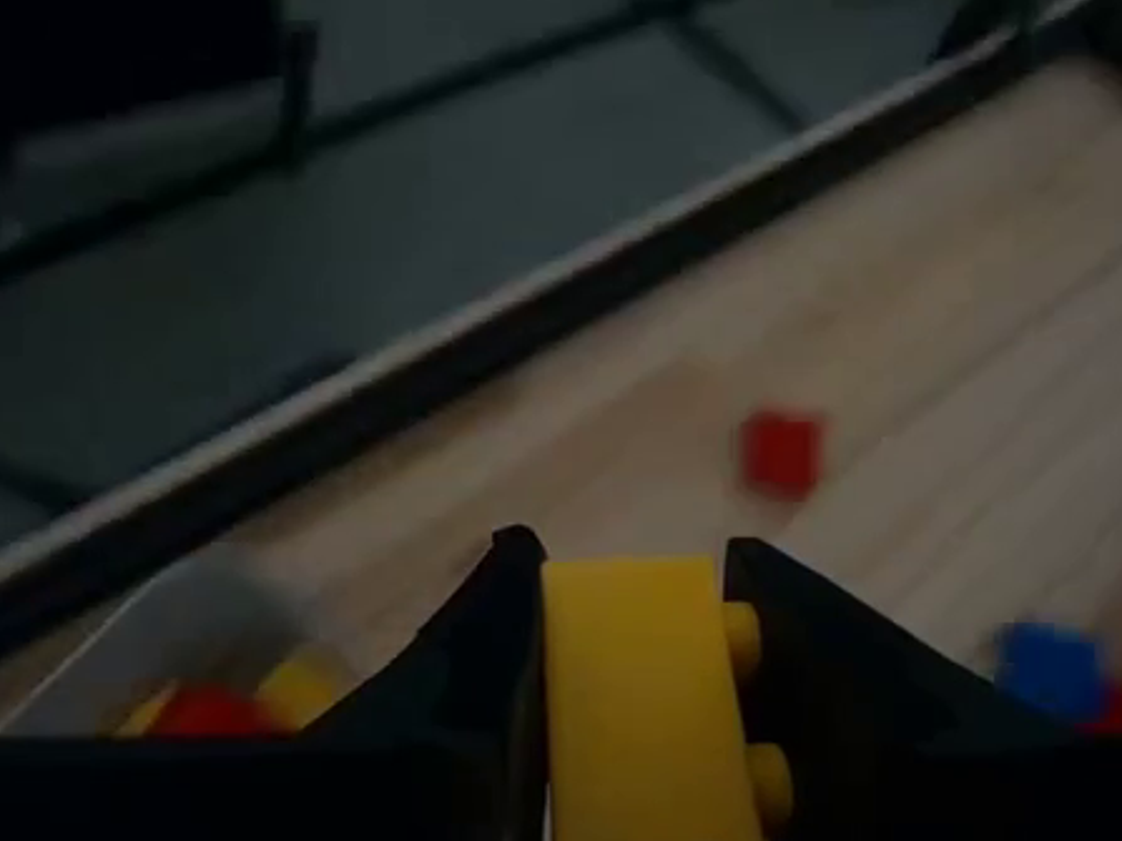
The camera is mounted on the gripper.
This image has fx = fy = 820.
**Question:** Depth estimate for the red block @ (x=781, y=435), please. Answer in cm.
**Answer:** 36 centimetres.

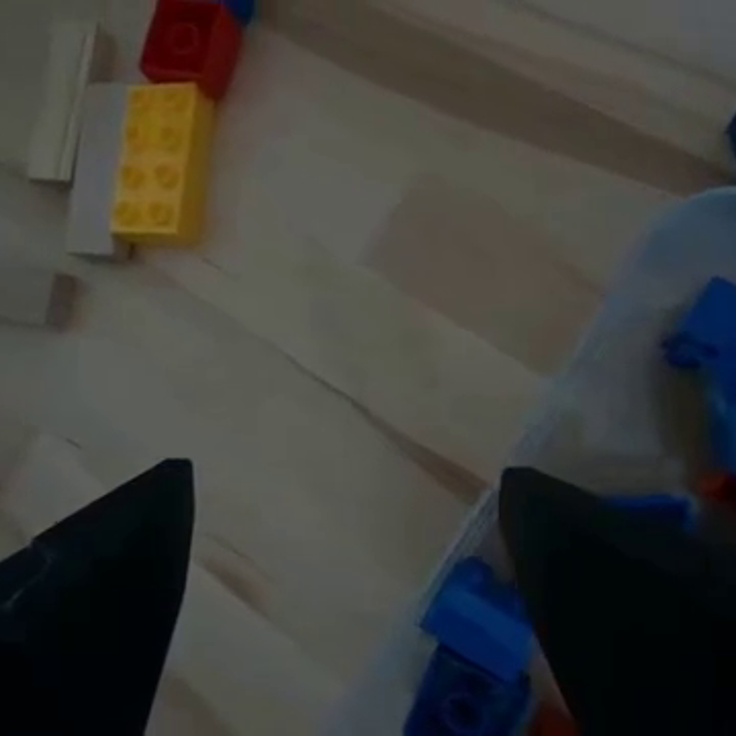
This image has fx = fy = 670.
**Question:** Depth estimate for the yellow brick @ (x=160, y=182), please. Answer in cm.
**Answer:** 27 centimetres.

